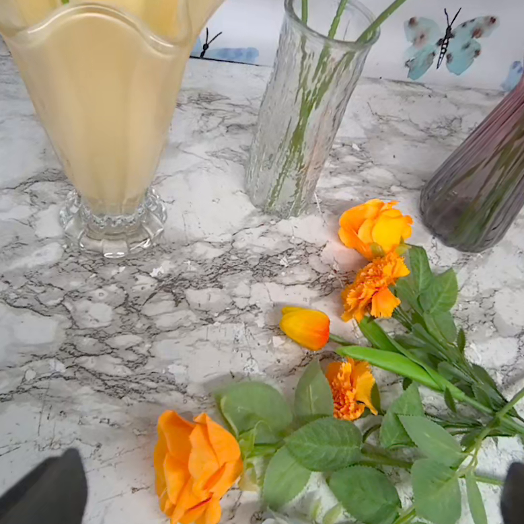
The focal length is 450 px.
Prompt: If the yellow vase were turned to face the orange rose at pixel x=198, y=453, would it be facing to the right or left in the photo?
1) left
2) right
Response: 2) right

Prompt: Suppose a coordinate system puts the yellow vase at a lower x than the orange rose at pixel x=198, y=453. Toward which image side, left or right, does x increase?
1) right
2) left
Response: 1) right

